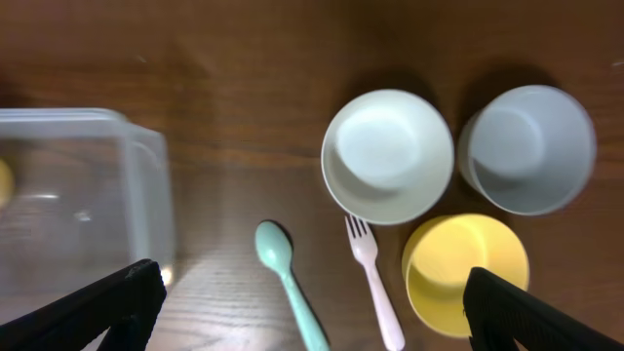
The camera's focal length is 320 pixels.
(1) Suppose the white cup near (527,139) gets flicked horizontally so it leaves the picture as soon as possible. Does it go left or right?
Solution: right
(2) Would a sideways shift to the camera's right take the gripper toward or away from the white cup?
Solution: toward
